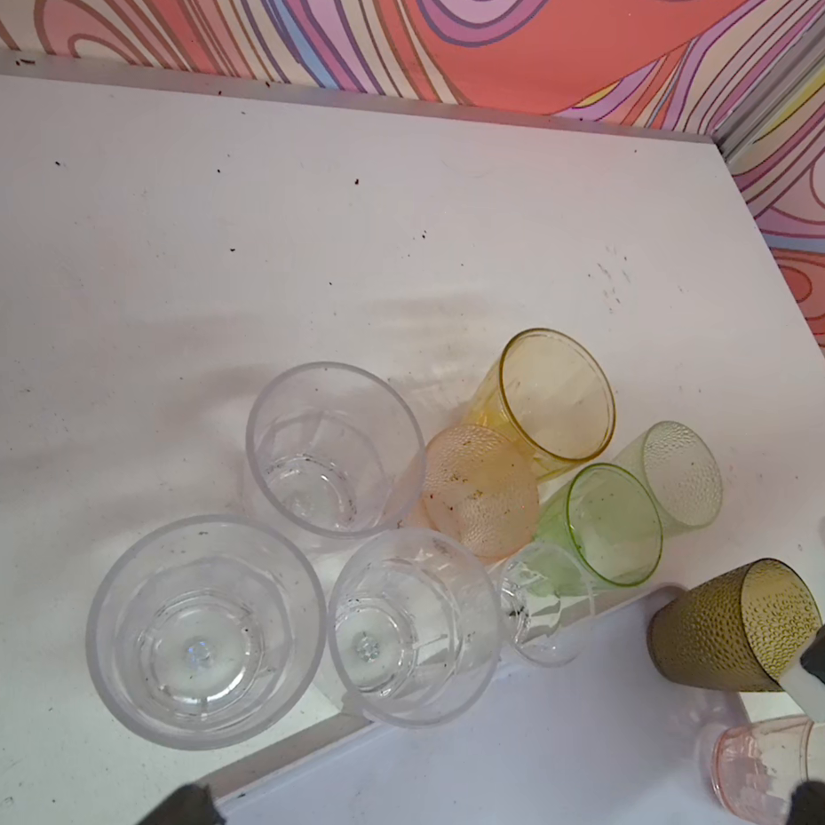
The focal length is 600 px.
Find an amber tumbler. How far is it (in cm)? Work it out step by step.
Location: (730, 634)
Opposite edges: (662, 674), (815, 601)
Size in the image = √((815 - 662)² + (674 - 601)²) = 170 px
Real size ≈ 11.0 cm
Distance from the camera = focal length · real size / size in the image = 600 · 11.0 / 170 = 38.8 cm
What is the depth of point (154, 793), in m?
0.274
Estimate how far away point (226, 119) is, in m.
0.413
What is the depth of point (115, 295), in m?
0.338
